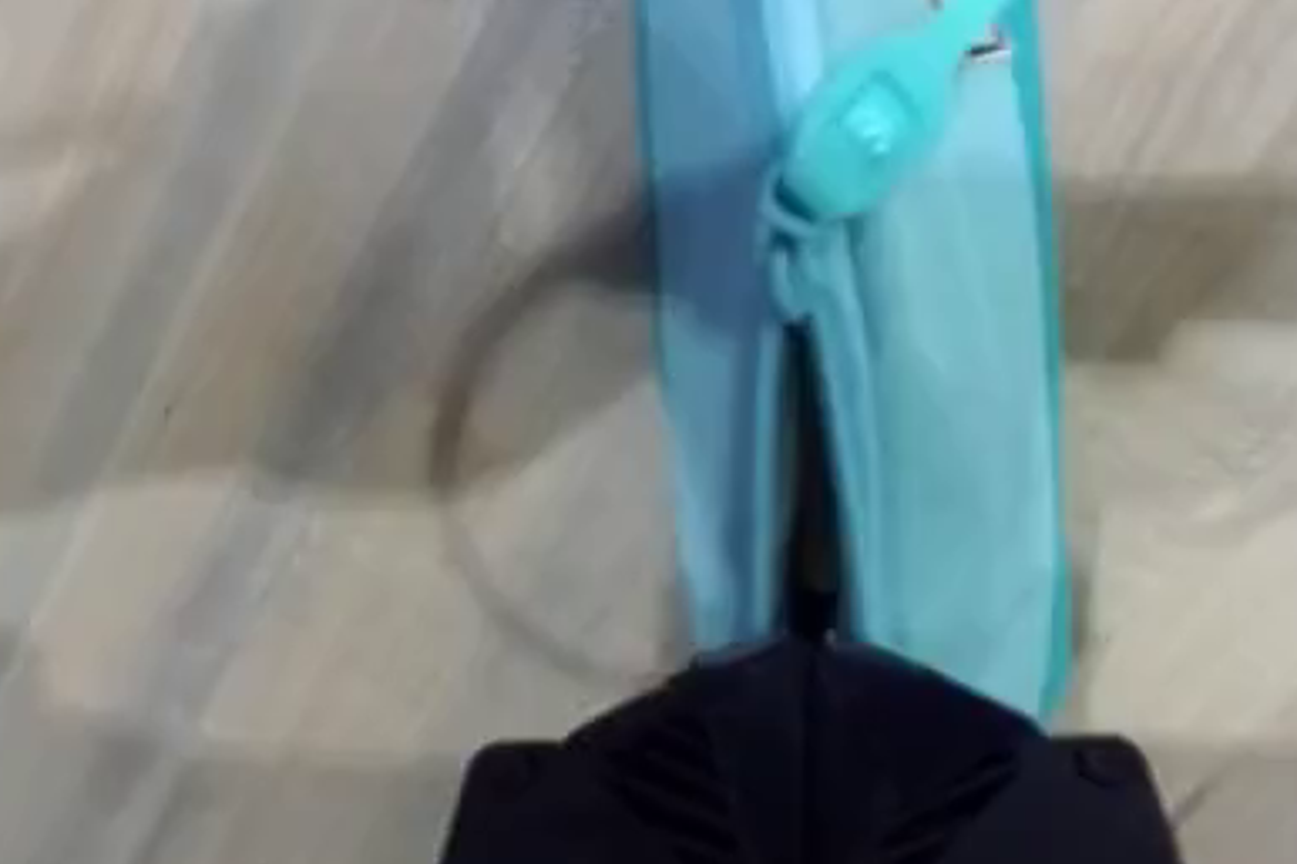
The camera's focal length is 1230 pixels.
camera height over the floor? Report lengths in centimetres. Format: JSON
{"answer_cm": 29.5}
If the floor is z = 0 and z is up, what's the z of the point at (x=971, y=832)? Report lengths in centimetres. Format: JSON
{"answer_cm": 18.5}
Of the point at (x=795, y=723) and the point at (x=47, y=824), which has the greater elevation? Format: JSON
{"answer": "point at (x=795, y=723)"}
